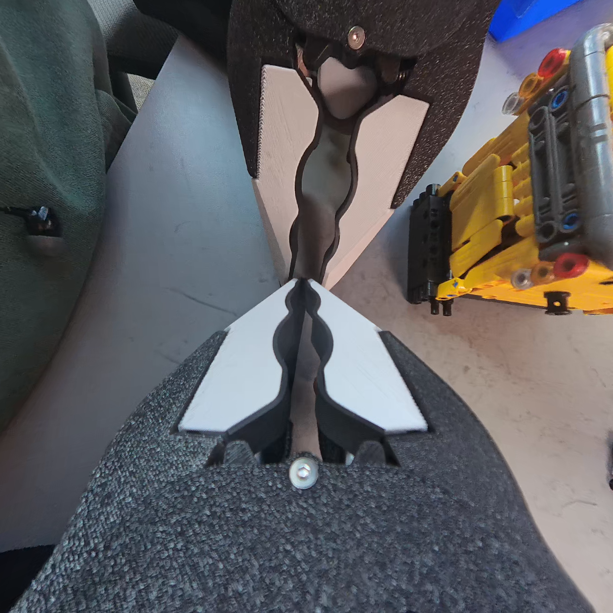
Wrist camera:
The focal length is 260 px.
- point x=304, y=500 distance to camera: 5 centimeters.
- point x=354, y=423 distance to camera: 7 centimeters.
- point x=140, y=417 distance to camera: 7 centimeters.
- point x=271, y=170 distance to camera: 12 centimeters.
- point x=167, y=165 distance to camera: 17 centimeters.
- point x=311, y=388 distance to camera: 15 centimeters.
